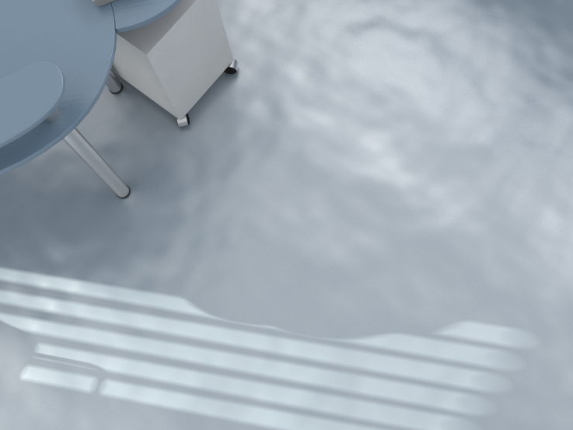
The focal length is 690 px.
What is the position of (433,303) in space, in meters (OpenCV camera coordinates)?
(0.56, 0.34, 2.65)

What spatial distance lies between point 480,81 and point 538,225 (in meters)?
0.66

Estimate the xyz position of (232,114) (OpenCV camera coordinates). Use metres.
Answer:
(-0.23, -0.43, 2.94)

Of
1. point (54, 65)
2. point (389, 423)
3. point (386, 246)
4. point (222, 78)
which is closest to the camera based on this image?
point (54, 65)

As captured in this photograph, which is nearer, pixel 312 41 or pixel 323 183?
pixel 323 183

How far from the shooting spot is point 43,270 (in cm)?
280

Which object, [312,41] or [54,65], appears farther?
[312,41]

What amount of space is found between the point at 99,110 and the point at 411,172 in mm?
1364

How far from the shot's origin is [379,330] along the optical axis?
2631 millimetres

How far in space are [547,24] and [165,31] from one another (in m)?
1.66

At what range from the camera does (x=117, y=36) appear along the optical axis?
2410 mm

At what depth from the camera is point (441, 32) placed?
9.78ft

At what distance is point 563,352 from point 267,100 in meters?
1.54

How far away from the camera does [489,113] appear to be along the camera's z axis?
9.37 ft

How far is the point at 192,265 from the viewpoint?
2.76 meters

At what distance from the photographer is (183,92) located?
2738 millimetres

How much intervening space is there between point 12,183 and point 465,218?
1.88 meters

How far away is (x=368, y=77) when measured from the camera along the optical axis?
2942 mm

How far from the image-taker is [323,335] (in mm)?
2640

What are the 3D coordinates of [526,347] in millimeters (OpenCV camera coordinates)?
(897, 496, 2573)

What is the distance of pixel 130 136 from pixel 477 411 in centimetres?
177

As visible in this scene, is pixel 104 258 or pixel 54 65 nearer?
pixel 54 65

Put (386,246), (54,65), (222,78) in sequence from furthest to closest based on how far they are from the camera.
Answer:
(222,78)
(386,246)
(54,65)
